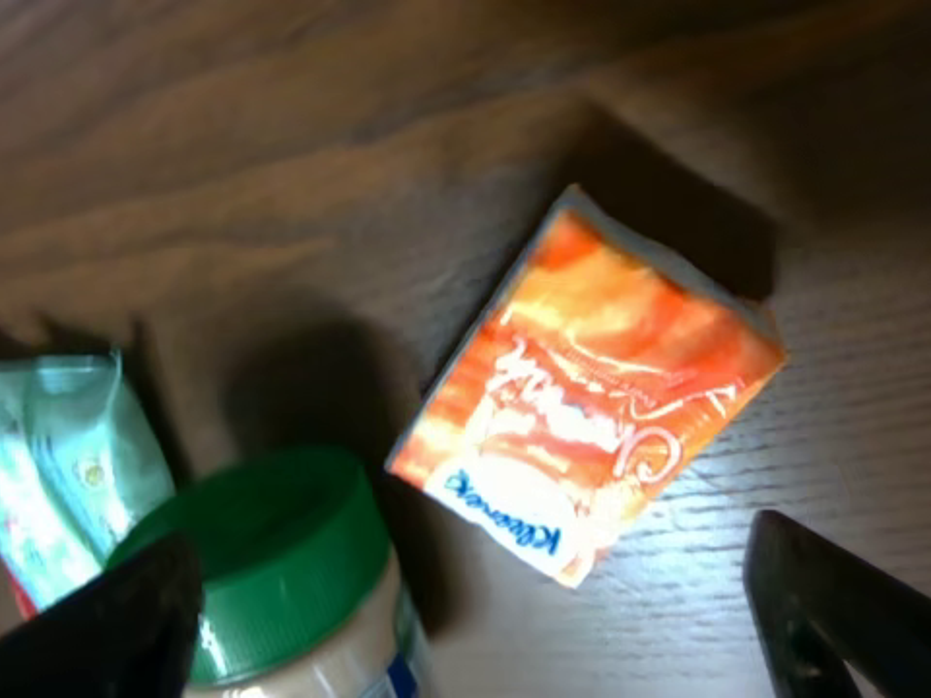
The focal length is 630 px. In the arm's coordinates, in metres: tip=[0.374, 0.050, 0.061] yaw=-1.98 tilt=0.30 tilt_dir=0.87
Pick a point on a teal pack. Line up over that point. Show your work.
Teal pack: pixel (30, 466)
Spot straight below the gripper: (516, 449)
Gap right in the picture ~ -0.147 m
Gap up in the picture ~ -0.032 m
Picture right, in the arm's axes = (cos(yaw), sin(yaw)) = (cos(-1.98), sin(-1.98)) = (-0.398, -0.917)
Picture up, in the arm's axes = (-sin(yaw), cos(yaw)) = (0.917, -0.398)
Move = gap right * picture right + gap up * picture up = -0.147 * (-0.398, -0.917) + (-0.032) * (0.917, -0.398) = (0.029, 0.148) m
Target = tip + move = (0.374, 0.050) + (0.029, 0.148) = (0.403, 0.198) m
Length of the move = sqrt(0.029**2 + 0.148**2) = 0.151 m
Lined up before the move (within 0.02 m)? 0.151 >= 0.02, so no
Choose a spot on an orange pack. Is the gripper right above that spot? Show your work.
Orange pack: pixel (592, 406)
Spot straight below the gripper: (516, 449)
Gap right in the picture ~ 0.015 m
Gap up in the picture ~ 0.012 m
Picture right, in the arm's axes = (cos(yaw), sin(yaw)) = (cos(-1.98), sin(-1.98)) = (-0.398, -0.917)
Picture up, in the arm's axes = (-sin(yaw), cos(yaw)) = (0.917, -0.398)
Move = gap right * picture right + gap up * picture up = 0.015 * (-0.398, -0.917) + 0.012 * (0.917, -0.398) = (0.005, -0.019) m
Target = tip + move = (0.374, 0.050) + (0.005, -0.019) = (0.379, 0.031) m
Length of the move = sqrt(0.005**2 + (-0.019)**2) = 0.01965 m
Lined up (within 0.02 m)? 0.01965 < 0.02, so yes
